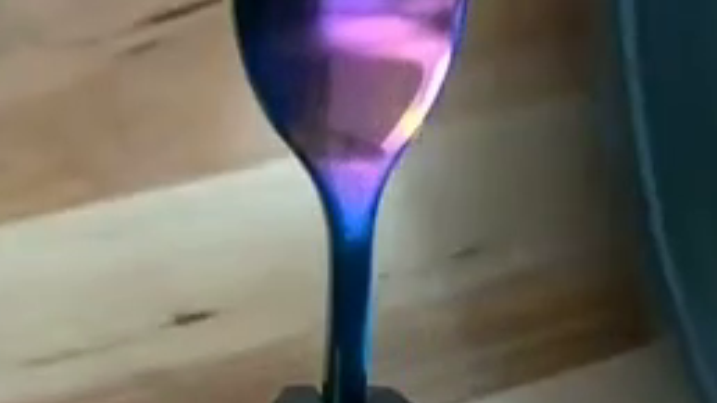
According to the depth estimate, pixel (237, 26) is 4.0 in from the camera.
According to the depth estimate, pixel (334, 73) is 4.1 in from the camera.
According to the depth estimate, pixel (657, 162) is 5.8 in from the camera.
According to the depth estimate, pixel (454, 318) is 5.6 in from the camera.
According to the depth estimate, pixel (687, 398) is 6.3 in from the camera.
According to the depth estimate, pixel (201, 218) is 4.9 in from the camera.
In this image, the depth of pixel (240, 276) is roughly 5.0 in.
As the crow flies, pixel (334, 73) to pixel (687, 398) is 3.8 in.
